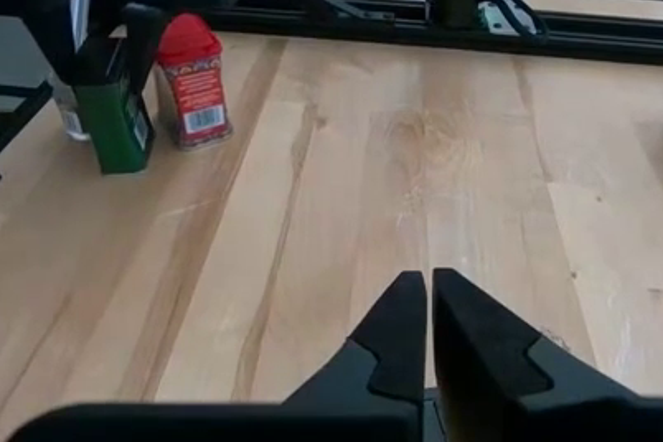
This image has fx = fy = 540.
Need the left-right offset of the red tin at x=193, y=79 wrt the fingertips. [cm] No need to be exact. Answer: 14 centimetres left
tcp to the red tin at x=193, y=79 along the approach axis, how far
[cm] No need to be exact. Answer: about 29 centimetres
